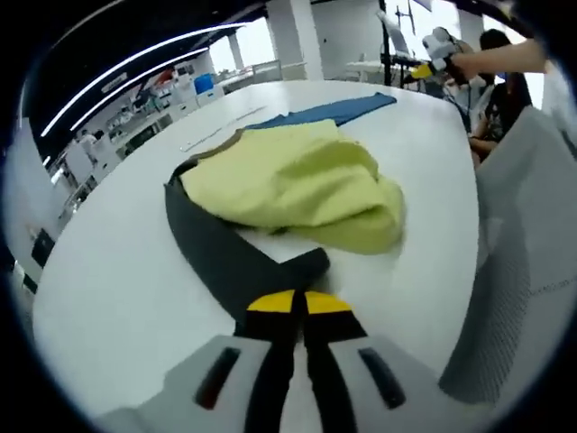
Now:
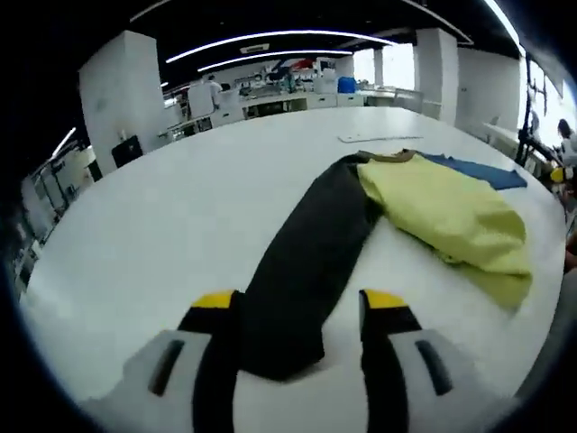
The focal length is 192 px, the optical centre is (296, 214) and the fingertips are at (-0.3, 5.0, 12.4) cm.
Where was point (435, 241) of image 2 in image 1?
[247, 219]
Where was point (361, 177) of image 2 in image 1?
[184, 186]
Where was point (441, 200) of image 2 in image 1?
[252, 171]
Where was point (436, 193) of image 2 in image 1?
[251, 164]
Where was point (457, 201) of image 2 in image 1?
[271, 162]
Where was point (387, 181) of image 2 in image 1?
[199, 179]
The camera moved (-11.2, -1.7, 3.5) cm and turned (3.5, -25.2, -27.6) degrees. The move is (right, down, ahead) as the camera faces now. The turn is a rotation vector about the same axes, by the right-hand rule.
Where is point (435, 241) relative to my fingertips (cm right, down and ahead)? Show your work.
In image 1: (247, 219)
Lens distortion: too large to triangulate
Depth ≈ 15.6 cm
Right of the camera ≈ 14.3 cm
Down from the camera ≈ 2.8 cm
From the fingertips = (right, down, depth) - fingertips = (14.3, 2.8, 15.6) - (-0.3, 5.0, 12.4) = (14.6, -2.2, 3.2) cm
Between the fingers? no
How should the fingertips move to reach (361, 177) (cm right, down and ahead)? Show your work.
In image 1: (184, 186)
Lens distortion: too large to triangulate
Depth ≈ 26.7 cm
Right of the camera ≈ 9.6 cm
Down from the camera ≈ -5.4 cm
From the fingertips = (right, down, depth) - fingertips = (9.6, -5.4, 26.7) - (-0.3, 5.0, 12.4) = (9.9, -10.4, 14.3) cm
Between the fingers? no
